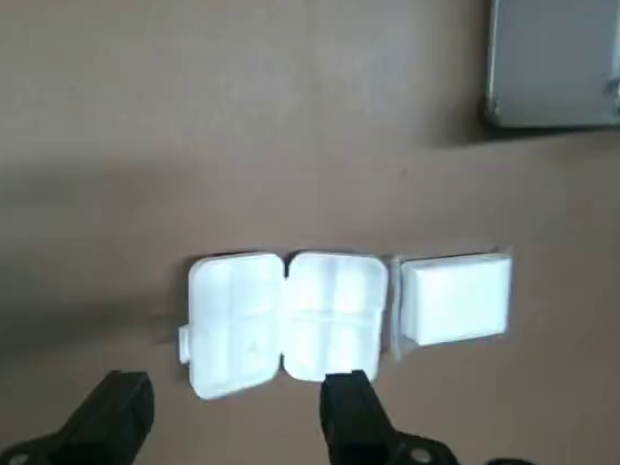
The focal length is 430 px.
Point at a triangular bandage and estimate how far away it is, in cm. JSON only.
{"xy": [455, 297], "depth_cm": 36.0}
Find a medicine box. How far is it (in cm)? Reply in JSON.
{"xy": [287, 321], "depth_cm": 34.7}
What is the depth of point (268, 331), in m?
0.345
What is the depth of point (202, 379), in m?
0.324
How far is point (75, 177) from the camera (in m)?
0.295
